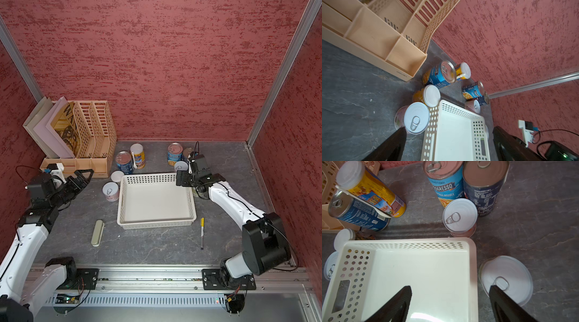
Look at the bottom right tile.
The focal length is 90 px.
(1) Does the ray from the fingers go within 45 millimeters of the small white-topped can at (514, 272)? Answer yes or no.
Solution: No
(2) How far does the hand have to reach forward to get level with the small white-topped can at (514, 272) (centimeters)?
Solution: 4.9 centimeters
